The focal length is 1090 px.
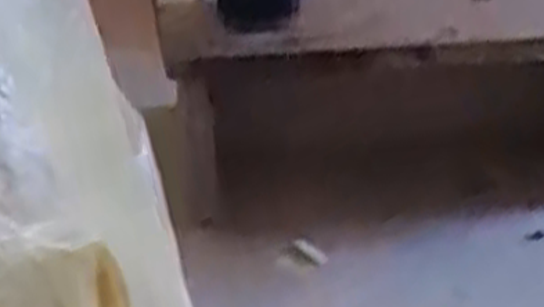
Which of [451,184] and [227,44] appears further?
[451,184]

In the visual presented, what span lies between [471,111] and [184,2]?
0.241 meters

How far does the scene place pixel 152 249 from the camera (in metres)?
0.562

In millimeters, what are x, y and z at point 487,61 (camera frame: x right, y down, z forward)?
(161, -69, 826)

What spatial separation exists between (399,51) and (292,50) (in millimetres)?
79

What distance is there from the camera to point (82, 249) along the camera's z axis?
490 millimetres

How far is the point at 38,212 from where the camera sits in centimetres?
47.5

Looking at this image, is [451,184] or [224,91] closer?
[224,91]

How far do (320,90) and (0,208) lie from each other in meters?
0.397

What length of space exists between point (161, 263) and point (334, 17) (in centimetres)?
32.9

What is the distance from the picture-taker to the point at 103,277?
1.692 ft

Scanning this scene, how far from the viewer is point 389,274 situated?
31.89 inches

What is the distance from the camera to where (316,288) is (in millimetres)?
802

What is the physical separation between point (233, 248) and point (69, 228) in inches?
16.17

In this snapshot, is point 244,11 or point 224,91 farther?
point 244,11

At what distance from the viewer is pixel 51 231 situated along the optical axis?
47.5 centimetres

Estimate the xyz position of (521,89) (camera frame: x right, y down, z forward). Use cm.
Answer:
(19.1, -4.9, 84.8)

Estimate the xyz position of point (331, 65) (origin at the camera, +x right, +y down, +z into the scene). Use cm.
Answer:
(4.4, -6.5, 81.7)

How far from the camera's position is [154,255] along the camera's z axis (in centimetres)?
56.5

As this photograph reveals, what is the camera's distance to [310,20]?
0.824m

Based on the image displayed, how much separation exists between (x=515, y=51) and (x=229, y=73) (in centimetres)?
21.4
